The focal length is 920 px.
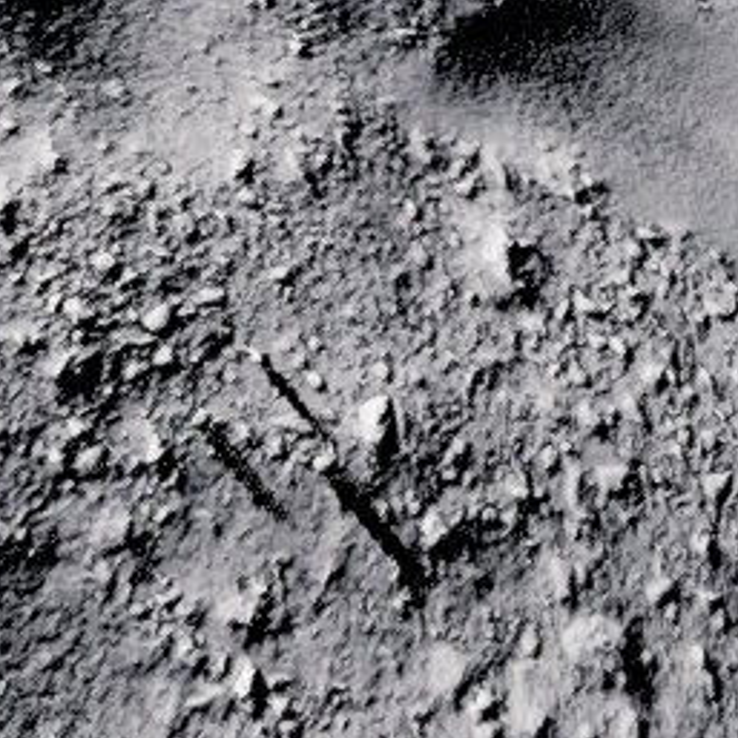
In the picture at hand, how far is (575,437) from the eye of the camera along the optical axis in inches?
71.3

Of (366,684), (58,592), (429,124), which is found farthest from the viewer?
(429,124)

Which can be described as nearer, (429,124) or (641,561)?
(641,561)

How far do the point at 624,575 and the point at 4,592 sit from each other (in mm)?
1034

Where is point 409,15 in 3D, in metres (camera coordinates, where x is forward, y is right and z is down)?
(2.30, 0.10, -0.90)

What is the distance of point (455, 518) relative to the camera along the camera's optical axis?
62.3 inches

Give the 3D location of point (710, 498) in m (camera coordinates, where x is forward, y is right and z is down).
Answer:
(1.92, 0.61, 0.22)

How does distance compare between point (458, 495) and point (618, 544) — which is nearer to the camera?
point (458, 495)

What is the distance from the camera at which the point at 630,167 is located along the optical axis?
7.90ft

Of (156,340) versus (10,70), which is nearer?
(156,340)

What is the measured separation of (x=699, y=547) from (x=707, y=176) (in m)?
1.15

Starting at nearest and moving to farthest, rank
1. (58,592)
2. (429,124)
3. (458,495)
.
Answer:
1. (58,592)
2. (458,495)
3. (429,124)

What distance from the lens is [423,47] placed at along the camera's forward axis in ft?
7.38

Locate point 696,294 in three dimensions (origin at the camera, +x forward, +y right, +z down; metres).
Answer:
(2.25, 0.71, -0.19)

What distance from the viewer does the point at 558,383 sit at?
1858 millimetres

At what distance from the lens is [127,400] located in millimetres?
1357

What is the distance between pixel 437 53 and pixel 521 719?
1.50 m

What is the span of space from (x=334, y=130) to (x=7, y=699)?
126cm

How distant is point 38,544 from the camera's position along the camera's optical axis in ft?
3.93

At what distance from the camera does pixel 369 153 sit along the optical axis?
1930 mm

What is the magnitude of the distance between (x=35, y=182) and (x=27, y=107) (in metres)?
0.17

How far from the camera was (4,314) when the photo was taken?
1.31 m

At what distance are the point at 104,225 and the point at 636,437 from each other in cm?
107
